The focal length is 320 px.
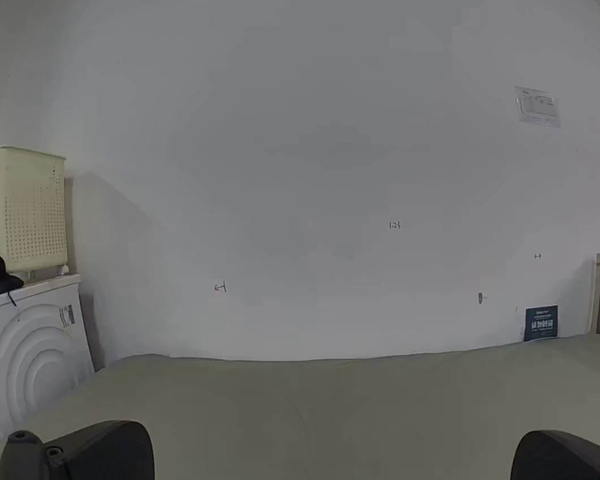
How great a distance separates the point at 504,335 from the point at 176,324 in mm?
1302

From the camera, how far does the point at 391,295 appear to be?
1.09 meters

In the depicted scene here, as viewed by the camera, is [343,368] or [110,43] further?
[110,43]

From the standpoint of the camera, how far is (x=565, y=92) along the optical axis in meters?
1.00

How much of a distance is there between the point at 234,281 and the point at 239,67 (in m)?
0.81

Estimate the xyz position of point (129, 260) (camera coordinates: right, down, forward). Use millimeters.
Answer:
(-689, 67, 1187)

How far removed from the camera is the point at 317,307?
111.3 cm

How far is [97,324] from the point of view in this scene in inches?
47.68

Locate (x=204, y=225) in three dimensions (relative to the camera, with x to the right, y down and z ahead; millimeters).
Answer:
(-351, -56, 1151)

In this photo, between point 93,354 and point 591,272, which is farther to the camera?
point 93,354

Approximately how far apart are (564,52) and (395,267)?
133.9cm

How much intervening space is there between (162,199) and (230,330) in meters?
0.56

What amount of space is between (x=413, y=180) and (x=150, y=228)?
99.6cm

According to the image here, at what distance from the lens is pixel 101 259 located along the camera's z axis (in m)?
1.20

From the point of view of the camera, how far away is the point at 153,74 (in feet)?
3.79

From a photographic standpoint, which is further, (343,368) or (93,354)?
(93,354)

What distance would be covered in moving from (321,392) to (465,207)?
814mm

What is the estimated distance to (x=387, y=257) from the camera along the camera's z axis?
1.09m

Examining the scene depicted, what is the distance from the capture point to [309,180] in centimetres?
111.0

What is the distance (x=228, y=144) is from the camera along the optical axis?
113.4cm

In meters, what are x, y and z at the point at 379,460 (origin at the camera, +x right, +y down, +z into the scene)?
(0.142, 0.415, 0.492)
